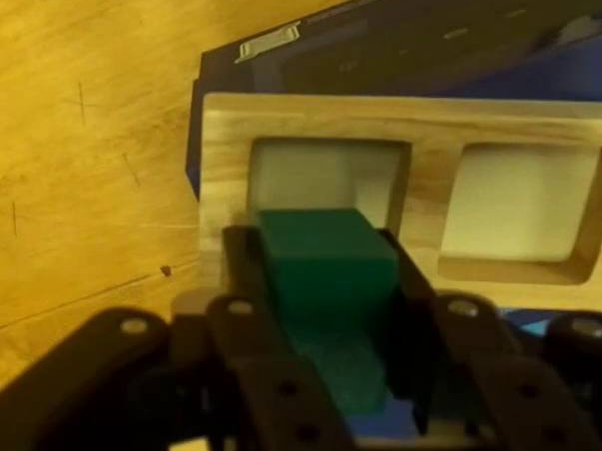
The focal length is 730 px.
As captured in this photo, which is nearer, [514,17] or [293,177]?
[293,177]

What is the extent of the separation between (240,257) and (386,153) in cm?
4.3

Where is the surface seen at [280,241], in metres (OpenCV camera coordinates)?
(-0.004, 0.003, 0.146)

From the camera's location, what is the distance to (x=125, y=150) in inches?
12.40

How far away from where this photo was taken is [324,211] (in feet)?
0.543

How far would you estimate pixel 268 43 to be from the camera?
0.902 ft

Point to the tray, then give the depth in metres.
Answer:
[424,192], 0.170 metres

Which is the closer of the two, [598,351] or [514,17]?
[598,351]

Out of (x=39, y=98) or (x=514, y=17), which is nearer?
(x=514, y=17)

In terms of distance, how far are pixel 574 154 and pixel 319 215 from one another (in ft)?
0.205

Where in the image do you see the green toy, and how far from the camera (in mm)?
(330, 268), 140 mm

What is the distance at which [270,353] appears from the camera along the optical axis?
0.360 ft

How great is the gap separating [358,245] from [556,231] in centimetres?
6.5

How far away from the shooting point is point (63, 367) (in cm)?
10.5

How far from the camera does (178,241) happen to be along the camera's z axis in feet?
1.114

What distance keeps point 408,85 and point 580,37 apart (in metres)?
0.041

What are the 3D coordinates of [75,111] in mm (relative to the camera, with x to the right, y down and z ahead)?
(-97, -49, 304)

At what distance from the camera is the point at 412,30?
0.233 meters

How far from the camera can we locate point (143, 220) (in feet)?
1.089
